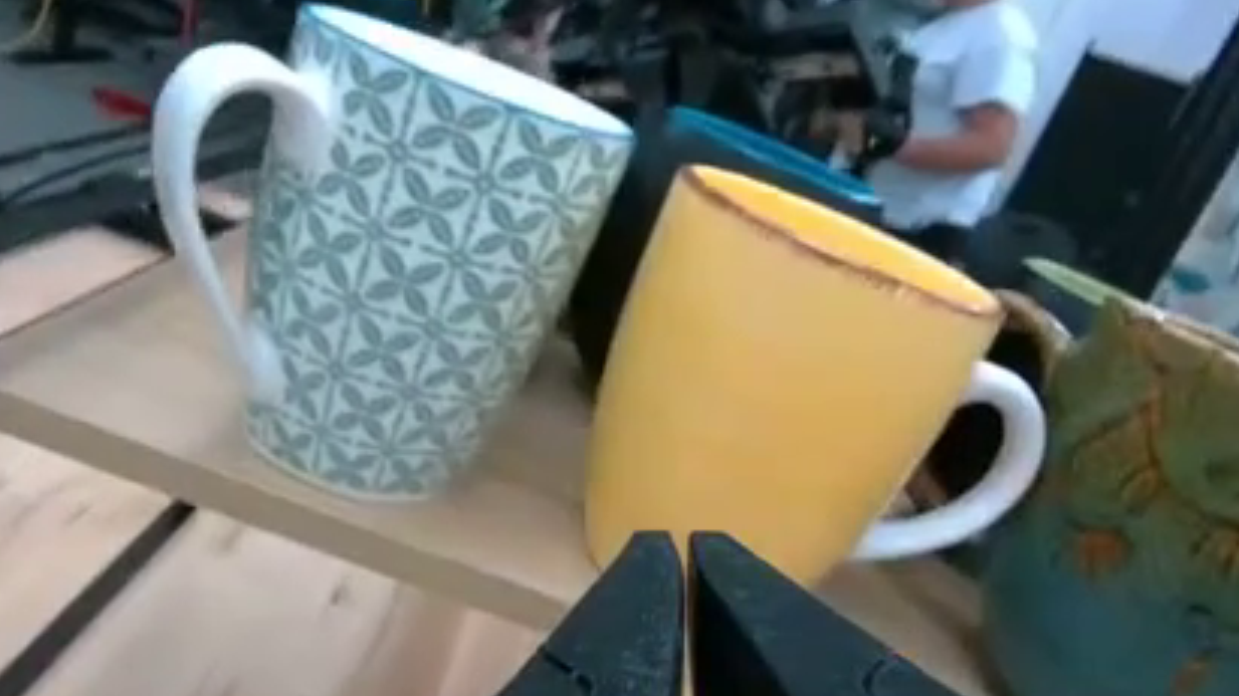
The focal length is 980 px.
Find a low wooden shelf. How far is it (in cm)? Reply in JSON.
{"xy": [269, 480], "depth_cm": 25.9}
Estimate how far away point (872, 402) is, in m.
0.234
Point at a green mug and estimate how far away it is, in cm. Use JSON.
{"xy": [1216, 534], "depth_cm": 23.3}
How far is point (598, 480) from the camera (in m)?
0.279
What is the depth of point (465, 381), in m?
0.253
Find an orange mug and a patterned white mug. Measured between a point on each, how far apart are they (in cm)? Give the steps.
Orange mug: pixel (782, 384), depth ~ 23.3 cm
Patterned white mug: pixel (423, 248), depth ~ 22.7 cm
Gap in the image plane ~ 9.0 cm
Depth gap = 23.3 - 22.7 = 0.6 cm
Distance = sqrt(gap in the image plane**2 + depth gap**2) = sqrt(9.0**2 + 0.6**2) = 9.0 cm
